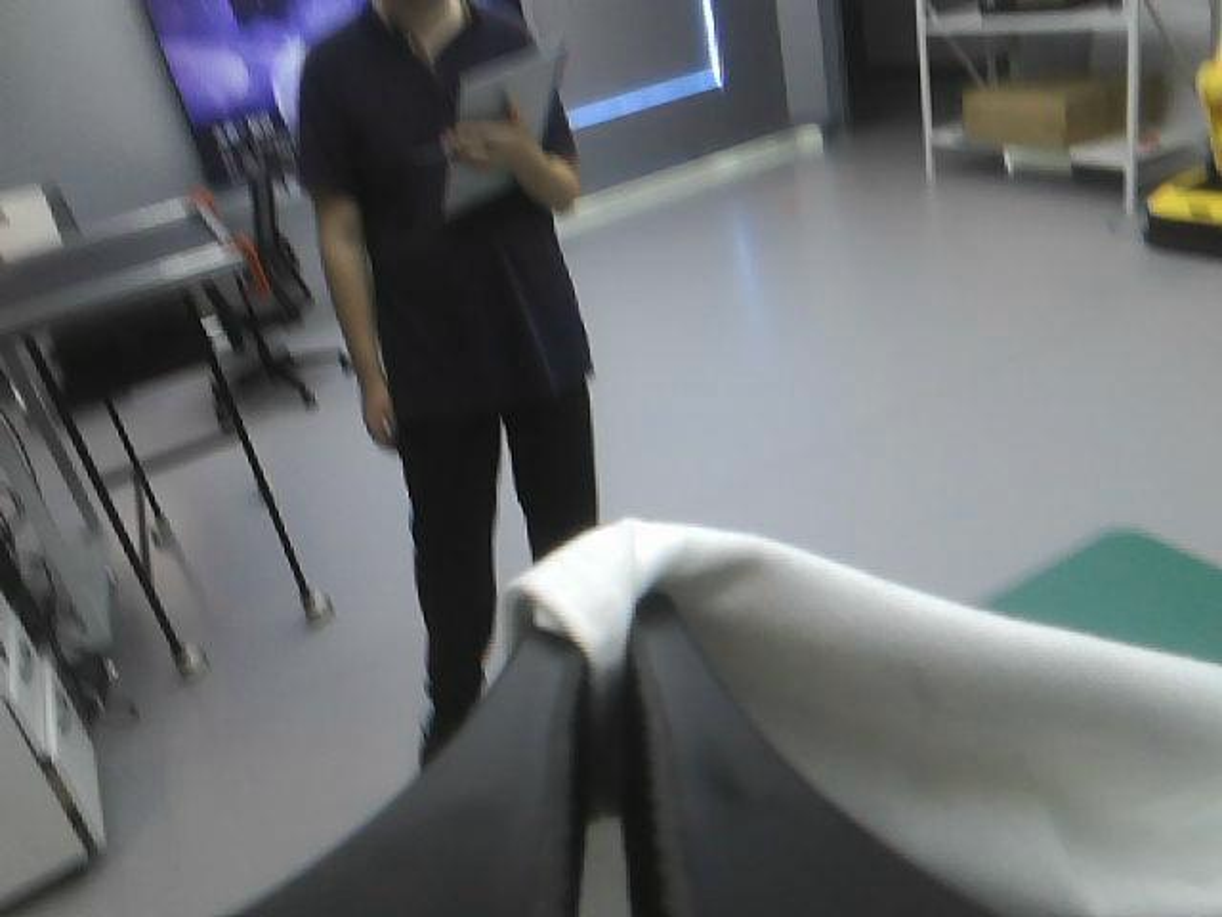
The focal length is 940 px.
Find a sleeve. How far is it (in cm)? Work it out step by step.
Pixel: (325, 134)
Edge pixels: (319, 67), (328, 189)
Size in the image = √((328 − 319)² + (189 − 67)²) = 122 px
Physical size ≈ 18.1 cm
Depth = focal length × physical size / size in the image = 940 × 18.1 / 122 = 139.5 cm
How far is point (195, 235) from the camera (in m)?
2.738
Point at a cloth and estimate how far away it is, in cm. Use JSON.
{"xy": [482, 329], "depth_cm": 163.9}
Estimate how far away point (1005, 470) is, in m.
2.592
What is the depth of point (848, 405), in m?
3.100
